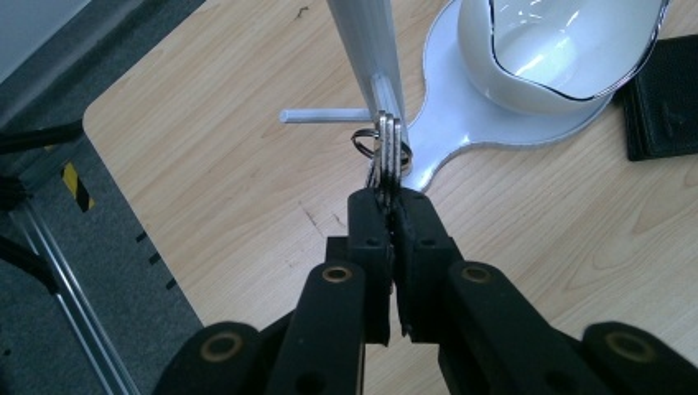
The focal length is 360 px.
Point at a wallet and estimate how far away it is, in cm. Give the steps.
Pixel: (660, 94)
Edges: (658, 41), (658, 157)
Size in pixels = 157 - 41 = 116 px
Real size ≈ 9.3 cm
Distance from the camera = focal length × real size / size in pixels = 360 × 9.3 / 116 = 28.9 cm
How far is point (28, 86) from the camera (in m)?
1.168
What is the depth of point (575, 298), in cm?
28.6
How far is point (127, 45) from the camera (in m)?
1.142
